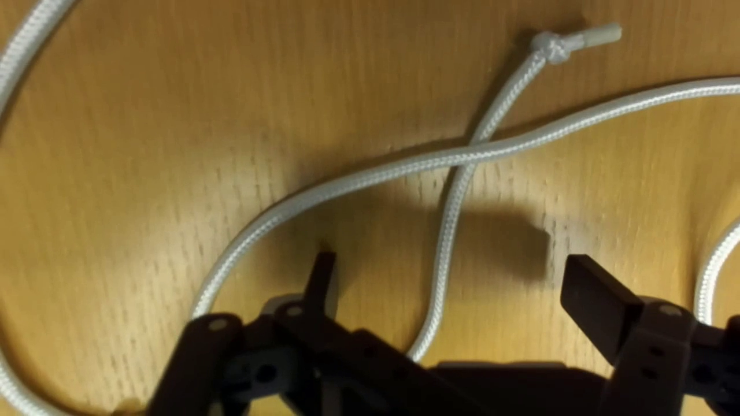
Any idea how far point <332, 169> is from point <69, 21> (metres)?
About 0.091 metres.
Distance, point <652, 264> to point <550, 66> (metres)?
About 0.094 metres.
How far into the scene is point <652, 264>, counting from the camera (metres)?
About 0.175 metres.
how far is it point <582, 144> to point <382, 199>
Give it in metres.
About 0.077 metres.
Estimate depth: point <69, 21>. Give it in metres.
About 0.128 metres.
